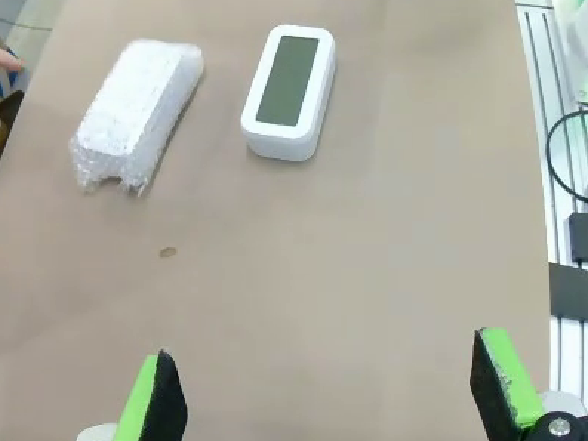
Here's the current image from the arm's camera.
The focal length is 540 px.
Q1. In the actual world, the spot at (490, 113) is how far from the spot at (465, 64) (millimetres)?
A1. About 67 mm.

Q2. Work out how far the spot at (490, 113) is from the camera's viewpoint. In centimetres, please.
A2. About 52.3 cm.

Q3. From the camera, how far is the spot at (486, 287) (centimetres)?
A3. About 45.7 cm.

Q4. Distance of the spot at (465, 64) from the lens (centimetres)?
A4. About 54.9 cm.

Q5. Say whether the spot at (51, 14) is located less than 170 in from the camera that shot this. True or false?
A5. True.

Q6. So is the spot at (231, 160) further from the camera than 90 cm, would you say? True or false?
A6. False.

